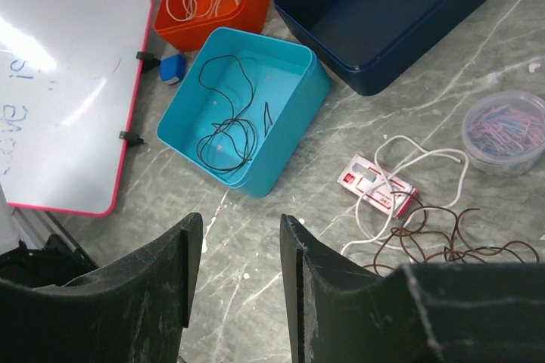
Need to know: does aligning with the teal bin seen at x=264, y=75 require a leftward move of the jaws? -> no
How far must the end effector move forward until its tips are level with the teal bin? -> 0.332 meters
